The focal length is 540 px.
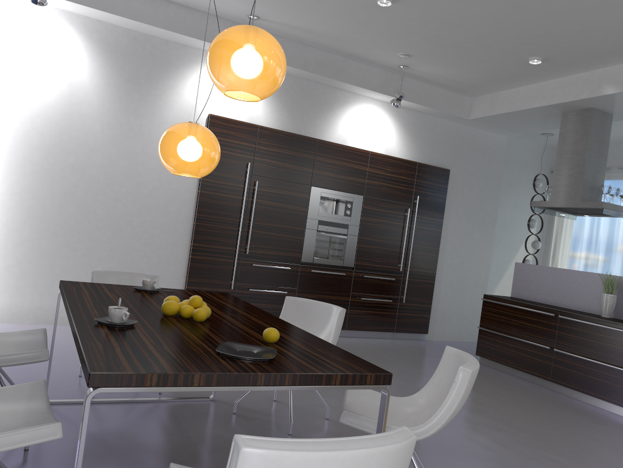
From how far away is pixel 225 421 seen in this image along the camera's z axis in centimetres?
353

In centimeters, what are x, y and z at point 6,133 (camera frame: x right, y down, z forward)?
(-299, -99, 529)

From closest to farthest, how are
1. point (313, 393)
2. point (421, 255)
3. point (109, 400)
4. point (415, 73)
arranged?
point (109, 400) < point (313, 393) < point (415, 73) < point (421, 255)

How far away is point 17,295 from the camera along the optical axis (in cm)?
542

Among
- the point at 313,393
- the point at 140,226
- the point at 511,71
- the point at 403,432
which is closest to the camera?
the point at 403,432

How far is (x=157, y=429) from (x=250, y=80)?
7.11 ft

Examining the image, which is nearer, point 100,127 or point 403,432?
point 403,432

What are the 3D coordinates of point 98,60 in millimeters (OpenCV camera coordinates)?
(-2227, -1814, 5634)

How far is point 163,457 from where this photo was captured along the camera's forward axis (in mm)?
2878

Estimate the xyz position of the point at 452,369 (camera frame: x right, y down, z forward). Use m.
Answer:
(0.71, 0.68, 2.72)

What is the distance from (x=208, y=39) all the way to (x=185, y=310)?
13.3ft

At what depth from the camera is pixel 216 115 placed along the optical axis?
618 cm

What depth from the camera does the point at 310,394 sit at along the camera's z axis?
4388mm

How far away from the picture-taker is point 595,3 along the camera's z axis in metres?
4.47

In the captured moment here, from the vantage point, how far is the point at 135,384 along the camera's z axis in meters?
1.68

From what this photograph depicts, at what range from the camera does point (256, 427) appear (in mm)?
3501

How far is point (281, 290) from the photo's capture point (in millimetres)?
6692

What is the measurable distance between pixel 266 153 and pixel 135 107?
5.13 feet

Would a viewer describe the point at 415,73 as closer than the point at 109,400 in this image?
No

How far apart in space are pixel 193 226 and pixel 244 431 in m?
3.21

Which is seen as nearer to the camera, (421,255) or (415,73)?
(415,73)

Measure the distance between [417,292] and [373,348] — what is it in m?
1.37

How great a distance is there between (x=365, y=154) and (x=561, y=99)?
2.40m
